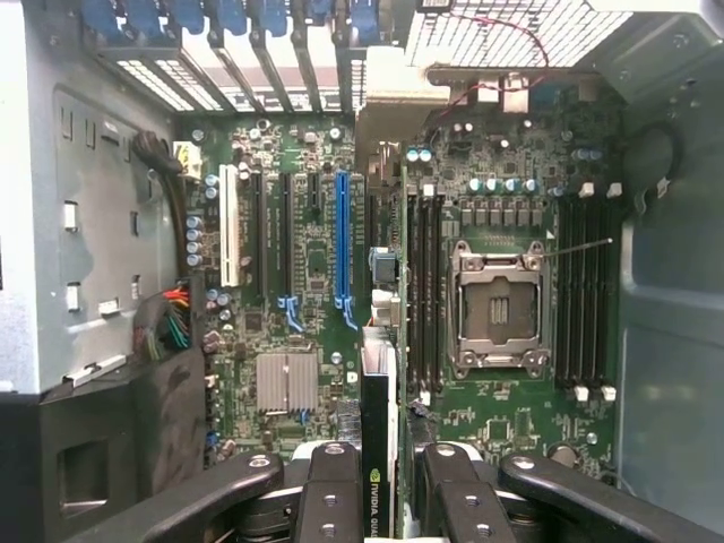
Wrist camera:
1. What's the camera depth reading for the point at <460, 499>?
(1) 4.6 cm
(2) 8.3 cm
(2) 8.3 cm
2. What's the camera depth reading for the point at <466, 309>?
(1) 17.5 cm
(2) 32.9 cm
(2) 32.9 cm
3. What's the camera depth reading for the point at <52, 79>?
(1) 28.1 cm
(2) 13.6 cm
(3) 19.6 cm
(3) 19.6 cm
4. What's the camera depth reading for the point at <227, 333>?
(1) 33.0 cm
(2) 16.1 cm
(1) 33.0 cm
5. What's the camera depth reading for the point at <311, 493>?
(1) 40.8 cm
(2) 8.7 cm
(3) 14.5 cm
(4) 24.3 cm
(2) 8.7 cm
6. What's the camera depth reading for the point at <325, 358>?
(1) 17.4 cm
(2) 33.3 cm
(2) 33.3 cm
7. What's the camera depth reading for the point at <523, 373>?
(1) 18.5 cm
(2) 10.2 cm
(3) 33.4 cm
(4) 5.6 cm
(3) 33.4 cm
8. Distance between the point at <311, 493> and the point at <460, 499> please
(1) 2.9 cm
(2) 5.3 cm
(3) 0.9 cm
(4) 1.6 cm
(1) 2.9 cm
